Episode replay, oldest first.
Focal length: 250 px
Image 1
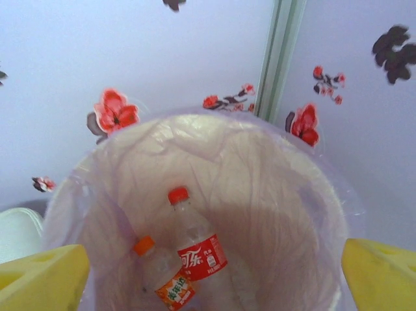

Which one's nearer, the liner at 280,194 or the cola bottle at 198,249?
the liner
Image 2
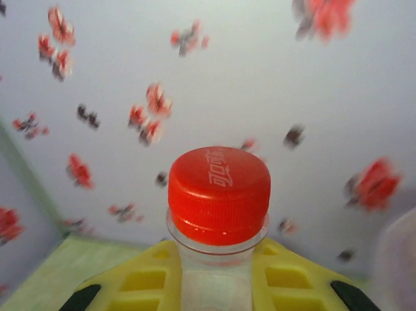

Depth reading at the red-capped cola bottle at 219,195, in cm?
about 6.8 cm
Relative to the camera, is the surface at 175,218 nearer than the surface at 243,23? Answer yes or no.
yes
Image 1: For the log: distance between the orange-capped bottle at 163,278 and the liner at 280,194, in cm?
about 19.4 cm
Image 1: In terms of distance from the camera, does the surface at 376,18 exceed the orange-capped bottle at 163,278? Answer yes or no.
no
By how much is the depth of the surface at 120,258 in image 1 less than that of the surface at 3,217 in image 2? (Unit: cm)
40.6 cm
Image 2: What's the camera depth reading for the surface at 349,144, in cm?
about 44.5 cm
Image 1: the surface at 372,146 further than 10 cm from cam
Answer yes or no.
yes
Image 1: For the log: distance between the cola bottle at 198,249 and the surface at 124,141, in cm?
about 17.5 cm
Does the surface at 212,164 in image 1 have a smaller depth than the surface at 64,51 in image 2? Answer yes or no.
yes
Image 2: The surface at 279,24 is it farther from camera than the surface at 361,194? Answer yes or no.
no
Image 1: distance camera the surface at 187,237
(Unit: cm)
about 35.7 cm
